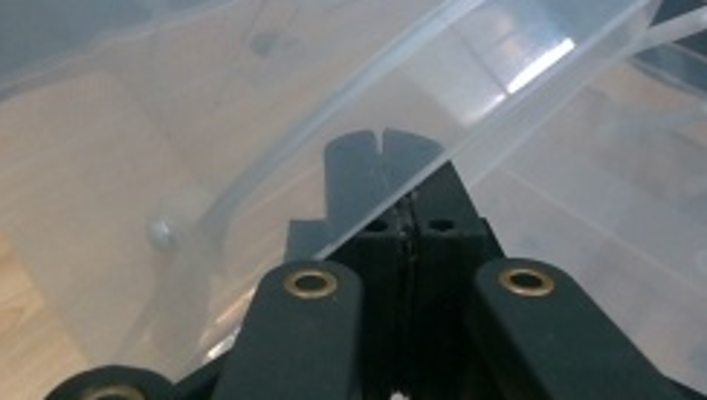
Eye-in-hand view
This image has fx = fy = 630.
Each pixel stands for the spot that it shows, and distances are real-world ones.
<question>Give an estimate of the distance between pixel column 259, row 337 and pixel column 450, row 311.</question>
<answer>32 millimeters</answer>
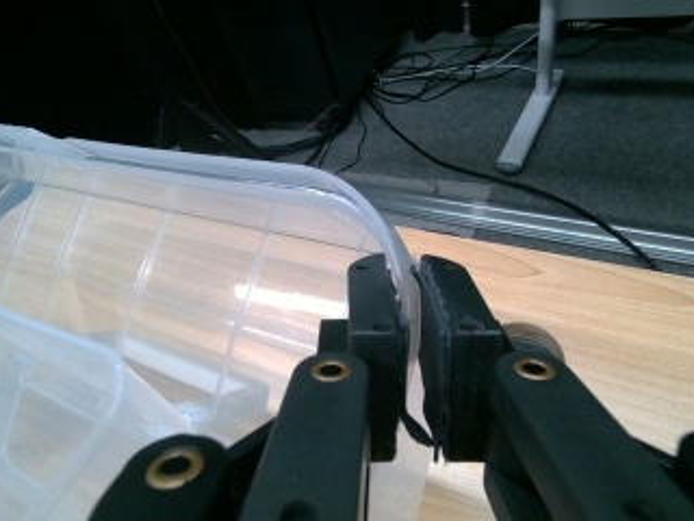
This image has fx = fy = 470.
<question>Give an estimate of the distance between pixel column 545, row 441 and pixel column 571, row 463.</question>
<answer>4 millimeters</answer>
